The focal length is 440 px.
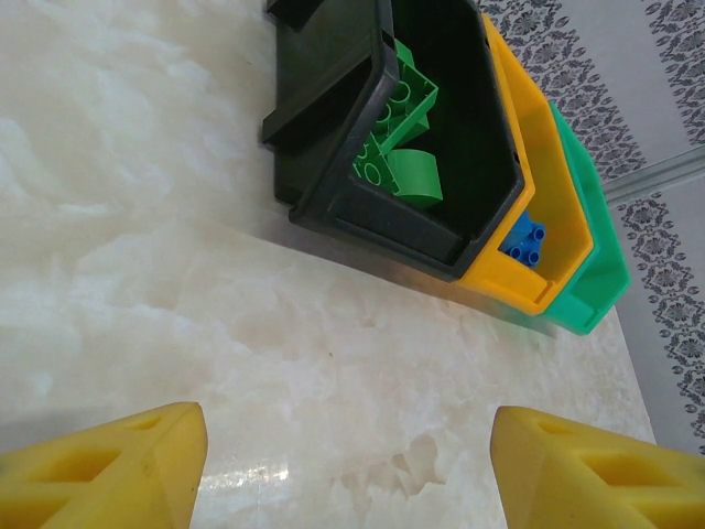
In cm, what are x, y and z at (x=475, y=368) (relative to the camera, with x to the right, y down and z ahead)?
(8.9, 6.9, 29.8)

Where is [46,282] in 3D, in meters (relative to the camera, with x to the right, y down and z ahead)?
(-0.088, 0.004, 0.127)

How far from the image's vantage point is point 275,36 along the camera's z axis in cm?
24.6

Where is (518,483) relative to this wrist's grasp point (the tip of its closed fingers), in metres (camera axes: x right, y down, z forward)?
(0.032, 0.006, -0.013)

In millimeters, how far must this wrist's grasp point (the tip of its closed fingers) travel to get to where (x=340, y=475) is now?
106

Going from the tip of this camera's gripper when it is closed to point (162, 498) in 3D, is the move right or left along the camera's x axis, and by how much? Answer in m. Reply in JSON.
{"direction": "left", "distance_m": 0.032}

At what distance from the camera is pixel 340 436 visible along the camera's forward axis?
19.1cm

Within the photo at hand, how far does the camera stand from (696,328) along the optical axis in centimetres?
67.9

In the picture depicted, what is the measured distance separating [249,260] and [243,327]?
0.097 ft

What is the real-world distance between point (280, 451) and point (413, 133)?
0.201 meters

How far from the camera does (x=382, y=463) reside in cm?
20.5

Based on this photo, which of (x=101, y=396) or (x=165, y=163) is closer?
(x=101, y=396)

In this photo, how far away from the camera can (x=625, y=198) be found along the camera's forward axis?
2.605ft

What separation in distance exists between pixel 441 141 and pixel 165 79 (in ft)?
0.529

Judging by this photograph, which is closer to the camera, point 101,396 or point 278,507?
point 101,396

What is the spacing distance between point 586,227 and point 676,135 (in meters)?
0.530

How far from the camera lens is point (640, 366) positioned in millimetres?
717

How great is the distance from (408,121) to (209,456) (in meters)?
0.196

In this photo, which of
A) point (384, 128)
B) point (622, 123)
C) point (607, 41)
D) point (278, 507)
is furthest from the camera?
point (622, 123)

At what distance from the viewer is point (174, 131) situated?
176mm

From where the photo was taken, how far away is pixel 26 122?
0.136 m

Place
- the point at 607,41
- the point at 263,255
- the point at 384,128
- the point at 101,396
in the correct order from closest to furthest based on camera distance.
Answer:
the point at 101,396
the point at 263,255
the point at 384,128
the point at 607,41

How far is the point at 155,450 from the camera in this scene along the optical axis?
0.071 m

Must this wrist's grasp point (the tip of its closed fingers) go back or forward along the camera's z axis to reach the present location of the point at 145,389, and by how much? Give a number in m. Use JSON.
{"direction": "forward", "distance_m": 0.044}

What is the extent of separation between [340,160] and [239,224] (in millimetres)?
53

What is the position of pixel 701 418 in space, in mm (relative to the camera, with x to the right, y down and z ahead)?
(538, 227, 648)
